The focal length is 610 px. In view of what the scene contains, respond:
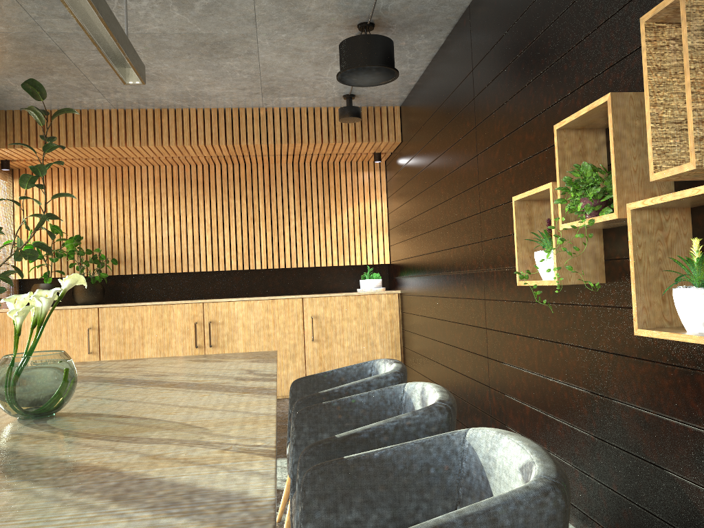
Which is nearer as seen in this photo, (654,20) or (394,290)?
(654,20)

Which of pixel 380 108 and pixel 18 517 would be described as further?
pixel 380 108

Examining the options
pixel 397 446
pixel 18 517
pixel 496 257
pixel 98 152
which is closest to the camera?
pixel 18 517

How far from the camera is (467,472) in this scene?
182 centimetres

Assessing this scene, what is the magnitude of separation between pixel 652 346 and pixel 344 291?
611cm

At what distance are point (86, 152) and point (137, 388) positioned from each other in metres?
5.05

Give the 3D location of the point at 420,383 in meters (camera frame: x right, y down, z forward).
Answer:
(0.30, 0.52, 2.66)

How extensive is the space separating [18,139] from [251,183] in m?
2.86

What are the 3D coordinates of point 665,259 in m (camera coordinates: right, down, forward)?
(1.17, -0.02, 2.27)

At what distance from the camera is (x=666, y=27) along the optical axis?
7.02 ft

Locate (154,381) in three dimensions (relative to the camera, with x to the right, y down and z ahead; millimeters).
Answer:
(-1014, 602, 3129)

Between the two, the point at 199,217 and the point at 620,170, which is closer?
the point at 620,170

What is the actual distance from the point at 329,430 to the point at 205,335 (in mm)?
5045

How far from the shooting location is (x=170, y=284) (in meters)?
8.23

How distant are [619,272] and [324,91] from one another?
457 centimetres

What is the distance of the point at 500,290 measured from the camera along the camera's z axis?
428 centimetres

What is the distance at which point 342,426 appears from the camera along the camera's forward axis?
2.73m

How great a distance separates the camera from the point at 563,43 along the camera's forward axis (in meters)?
3.22

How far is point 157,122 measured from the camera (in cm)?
699

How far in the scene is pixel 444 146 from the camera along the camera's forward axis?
18.1ft

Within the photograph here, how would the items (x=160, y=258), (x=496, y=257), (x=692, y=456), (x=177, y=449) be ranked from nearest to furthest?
(x=177, y=449)
(x=692, y=456)
(x=496, y=257)
(x=160, y=258)

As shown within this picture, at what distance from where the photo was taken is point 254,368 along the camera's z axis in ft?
11.3

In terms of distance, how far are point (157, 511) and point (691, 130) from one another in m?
1.86
